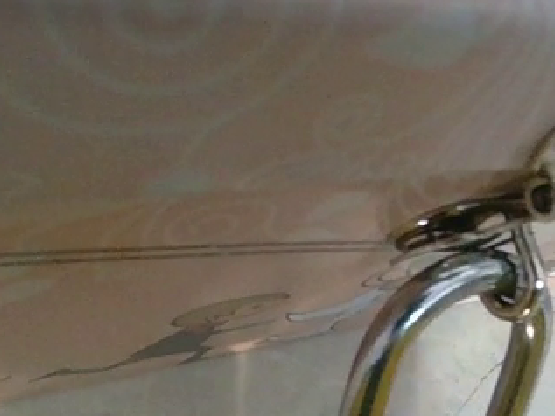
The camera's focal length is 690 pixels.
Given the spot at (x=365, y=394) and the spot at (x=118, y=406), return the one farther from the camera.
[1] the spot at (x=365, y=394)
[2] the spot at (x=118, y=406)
2
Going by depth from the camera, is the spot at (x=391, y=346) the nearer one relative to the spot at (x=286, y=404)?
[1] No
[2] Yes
2
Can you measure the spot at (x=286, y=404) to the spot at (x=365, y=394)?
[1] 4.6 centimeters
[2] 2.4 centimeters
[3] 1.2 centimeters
1
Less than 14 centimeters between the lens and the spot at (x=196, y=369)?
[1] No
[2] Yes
2
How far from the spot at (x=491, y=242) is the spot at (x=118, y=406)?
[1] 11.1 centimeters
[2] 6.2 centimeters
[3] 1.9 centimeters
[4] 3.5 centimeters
2
